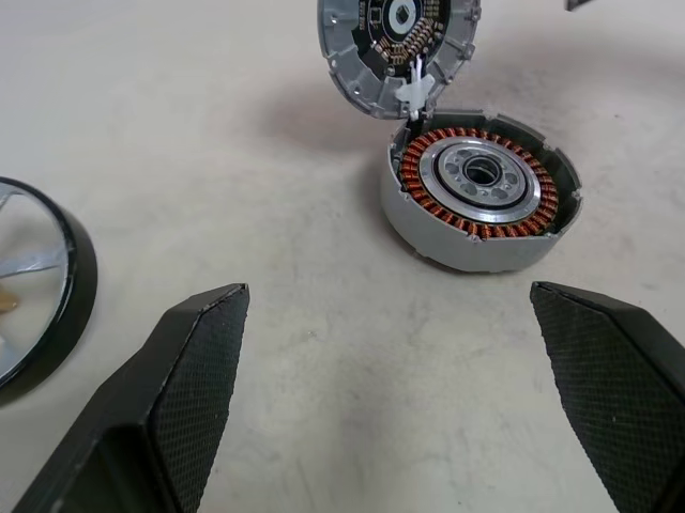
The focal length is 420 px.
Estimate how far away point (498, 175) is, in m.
0.205
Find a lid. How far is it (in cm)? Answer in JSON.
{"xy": [393, 52], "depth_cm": 19.7}
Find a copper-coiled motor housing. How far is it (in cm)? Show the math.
Location: (496, 219)
Opposite edges: (383, 174), (579, 211)
Apparent span = √((579 - 383)² + (211 - 174)²) = 199 px
Physical span ≈ 9.0 cm
Distance = focal length × physical span / apparent span = 420 × 9.0 / 199 = 19.0 cm
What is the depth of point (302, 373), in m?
0.163
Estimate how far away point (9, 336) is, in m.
0.160
